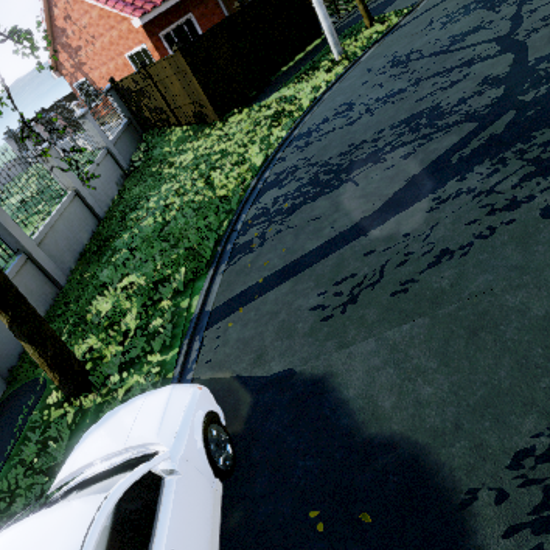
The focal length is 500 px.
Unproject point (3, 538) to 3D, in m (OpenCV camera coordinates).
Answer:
(-2.14, 2.09, 3.85)

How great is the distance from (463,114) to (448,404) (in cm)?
636

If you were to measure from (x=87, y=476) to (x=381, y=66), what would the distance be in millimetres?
12748

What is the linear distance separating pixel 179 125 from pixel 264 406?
1577cm

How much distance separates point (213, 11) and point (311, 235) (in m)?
18.9

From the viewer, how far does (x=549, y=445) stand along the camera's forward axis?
3.71 m

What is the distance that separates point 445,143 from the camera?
334 inches

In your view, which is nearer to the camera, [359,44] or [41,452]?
[41,452]

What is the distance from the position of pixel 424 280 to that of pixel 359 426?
211 cm

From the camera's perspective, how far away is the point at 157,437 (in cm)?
462

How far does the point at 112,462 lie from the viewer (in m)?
4.64

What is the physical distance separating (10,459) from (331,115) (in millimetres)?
10066

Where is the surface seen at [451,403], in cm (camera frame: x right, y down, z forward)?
(162, 118, 443)

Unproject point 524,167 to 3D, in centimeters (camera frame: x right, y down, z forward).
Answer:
(341, -146, 682)

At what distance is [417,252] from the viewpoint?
6.49 m

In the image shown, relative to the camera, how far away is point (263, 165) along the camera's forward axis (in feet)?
40.7

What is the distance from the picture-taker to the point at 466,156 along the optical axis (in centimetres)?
781

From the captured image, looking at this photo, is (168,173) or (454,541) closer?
(454,541)

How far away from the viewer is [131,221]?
44.3 feet

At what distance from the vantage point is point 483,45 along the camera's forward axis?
11166mm

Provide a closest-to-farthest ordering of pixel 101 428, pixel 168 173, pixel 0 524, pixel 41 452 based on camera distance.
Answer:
pixel 101 428 → pixel 0 524 → pixel 41 452 → pixel 168 173

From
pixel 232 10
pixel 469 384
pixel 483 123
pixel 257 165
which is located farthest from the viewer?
pixel 232 10
